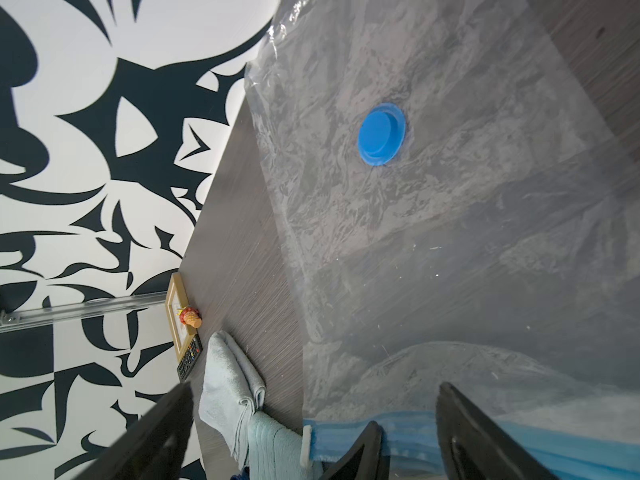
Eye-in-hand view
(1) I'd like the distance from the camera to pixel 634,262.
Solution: 5.9 inches
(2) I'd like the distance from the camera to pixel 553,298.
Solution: 6.9 inches
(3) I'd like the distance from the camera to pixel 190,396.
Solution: 3.7 inches
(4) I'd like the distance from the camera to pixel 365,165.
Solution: 11.2 inches
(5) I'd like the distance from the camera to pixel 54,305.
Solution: 28.9 inches
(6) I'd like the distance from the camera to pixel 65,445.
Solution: 25.1 inches
